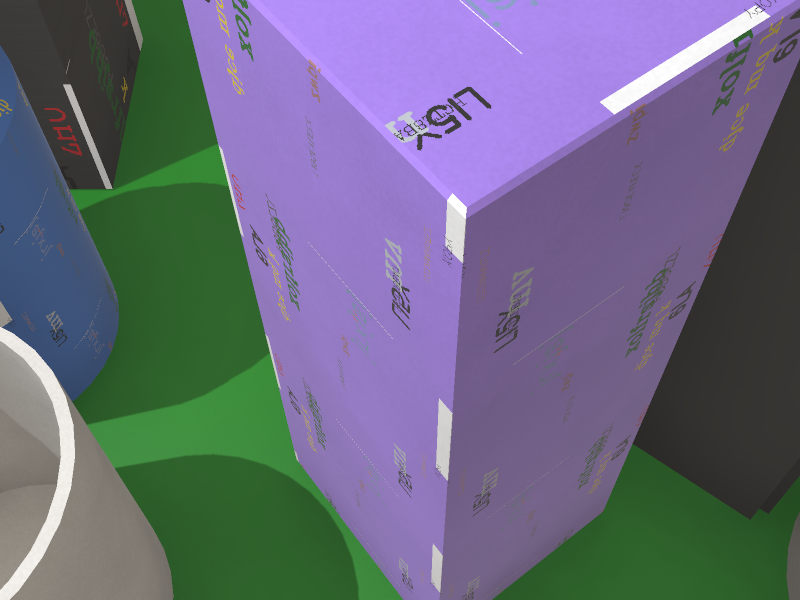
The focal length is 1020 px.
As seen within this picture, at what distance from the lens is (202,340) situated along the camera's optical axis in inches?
13.72

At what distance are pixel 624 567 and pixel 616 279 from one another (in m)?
0.161

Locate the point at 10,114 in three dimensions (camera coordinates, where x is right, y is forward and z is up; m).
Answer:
(-0.097, 0.254, 0.046)

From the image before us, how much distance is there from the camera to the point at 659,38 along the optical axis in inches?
5.32

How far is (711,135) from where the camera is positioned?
0.152 m

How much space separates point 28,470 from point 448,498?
164 mm

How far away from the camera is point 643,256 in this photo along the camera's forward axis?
0.171 m

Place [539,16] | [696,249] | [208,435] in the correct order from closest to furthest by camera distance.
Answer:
[539,16], [696,249], [208,435]

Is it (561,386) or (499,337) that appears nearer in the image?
(499,337)

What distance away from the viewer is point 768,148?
203mm

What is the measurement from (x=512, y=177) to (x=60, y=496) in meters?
0.133

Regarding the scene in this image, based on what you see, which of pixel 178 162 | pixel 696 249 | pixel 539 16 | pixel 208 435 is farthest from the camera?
pixel 178 162

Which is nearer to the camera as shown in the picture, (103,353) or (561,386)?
(561,386)

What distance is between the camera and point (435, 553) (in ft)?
0.757

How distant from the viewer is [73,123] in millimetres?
352

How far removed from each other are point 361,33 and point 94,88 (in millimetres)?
251

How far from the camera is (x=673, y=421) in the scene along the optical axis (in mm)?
300

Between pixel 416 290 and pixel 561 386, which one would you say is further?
pixel 561 386

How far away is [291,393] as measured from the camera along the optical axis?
0.271 metres

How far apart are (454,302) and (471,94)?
2.8 centimetres

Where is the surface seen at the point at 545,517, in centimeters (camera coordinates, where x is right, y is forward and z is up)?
(3.8, 26.6, -5.7)

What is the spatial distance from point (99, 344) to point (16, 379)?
79 mm

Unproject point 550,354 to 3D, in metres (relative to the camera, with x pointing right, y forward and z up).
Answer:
(0.026, 0.176, -0.009)
